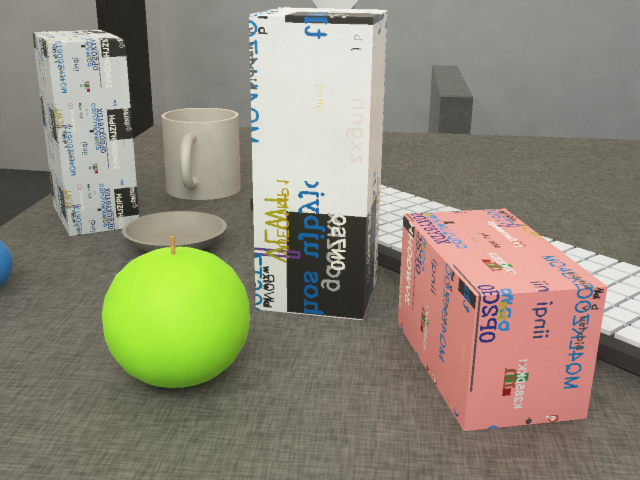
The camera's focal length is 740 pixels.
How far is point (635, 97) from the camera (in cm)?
328.2
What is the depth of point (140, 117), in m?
3.281
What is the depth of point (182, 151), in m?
0.696
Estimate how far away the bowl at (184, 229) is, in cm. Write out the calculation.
Real size ≈ 8.4 cm
Edge pixels: (122, 232), (225, 228)
Size in pixels = √((225 − 122)² + (232 − 228)²) = 103 px
Depth = focal length × real size ÷ size in pixels = 740 × 8.4 ÷ 103 = 60.3 cm
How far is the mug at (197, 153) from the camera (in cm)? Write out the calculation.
Real size ≈ 7.5 cm
Edge pixels: (164, 155), (239, 152)
Size in pixels = √((239 − 164)² + (155 − 152)²) = 75 px
Depth = focal length × real size ÷ size in pixels = 740 × 7.5 ÷ 75 = 74.0 cm
